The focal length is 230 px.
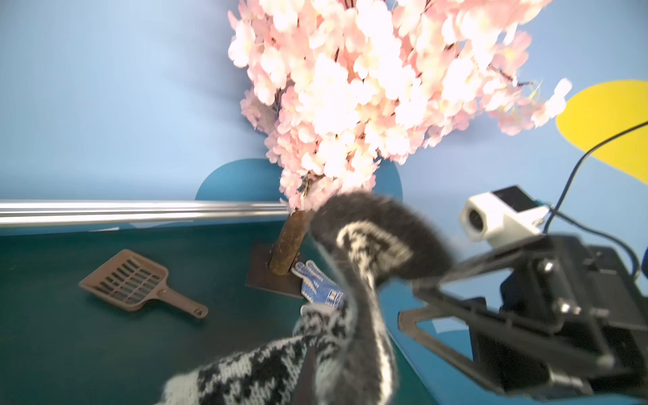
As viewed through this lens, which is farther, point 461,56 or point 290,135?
point 290,135

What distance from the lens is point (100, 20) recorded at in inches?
11.05

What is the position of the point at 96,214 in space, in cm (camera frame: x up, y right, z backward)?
(-0.4, -38.2, -38.5)

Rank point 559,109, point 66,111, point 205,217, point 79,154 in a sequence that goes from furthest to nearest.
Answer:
1. point 205,217
2. point 79,154
3. point 66,111
4. point 559,109

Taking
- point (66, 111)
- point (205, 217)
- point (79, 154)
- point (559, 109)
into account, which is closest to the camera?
point (559, 109)

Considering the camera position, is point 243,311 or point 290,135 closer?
point 290,135

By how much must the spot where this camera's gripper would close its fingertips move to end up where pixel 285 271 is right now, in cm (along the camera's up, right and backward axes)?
(-8.3, -8.4, -44.4)

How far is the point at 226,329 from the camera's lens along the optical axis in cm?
41.4

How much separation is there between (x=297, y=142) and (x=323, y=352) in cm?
28.3

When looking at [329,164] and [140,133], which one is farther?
[140,133]

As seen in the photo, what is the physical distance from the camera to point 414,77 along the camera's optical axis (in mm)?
265

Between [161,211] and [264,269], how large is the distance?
0.24 metres

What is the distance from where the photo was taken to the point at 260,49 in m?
0.26

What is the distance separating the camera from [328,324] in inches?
3.58

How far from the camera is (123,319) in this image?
36.1 cm

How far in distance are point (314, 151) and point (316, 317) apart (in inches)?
9.19

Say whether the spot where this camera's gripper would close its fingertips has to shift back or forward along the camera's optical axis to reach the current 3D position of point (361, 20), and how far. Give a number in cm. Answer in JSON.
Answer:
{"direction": "forward", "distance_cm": 11.6}

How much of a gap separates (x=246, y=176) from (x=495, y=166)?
1.715ft

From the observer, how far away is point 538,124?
31.4 centimetres

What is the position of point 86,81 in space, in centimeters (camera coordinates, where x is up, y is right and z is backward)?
(16.8, -32.1, -31.0)

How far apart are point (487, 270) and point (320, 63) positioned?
9.27 inches

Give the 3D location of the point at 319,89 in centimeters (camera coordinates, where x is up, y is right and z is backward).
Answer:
(12.8, -0.2, -25.5)

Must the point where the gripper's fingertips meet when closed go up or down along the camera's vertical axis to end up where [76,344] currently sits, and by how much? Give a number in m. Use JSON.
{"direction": "down", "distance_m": 0.124}

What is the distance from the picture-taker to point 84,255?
399 mm

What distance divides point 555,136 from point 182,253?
720 millimetres

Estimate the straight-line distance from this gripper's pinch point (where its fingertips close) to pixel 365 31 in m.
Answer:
0.25

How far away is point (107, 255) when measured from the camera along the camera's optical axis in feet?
1.36
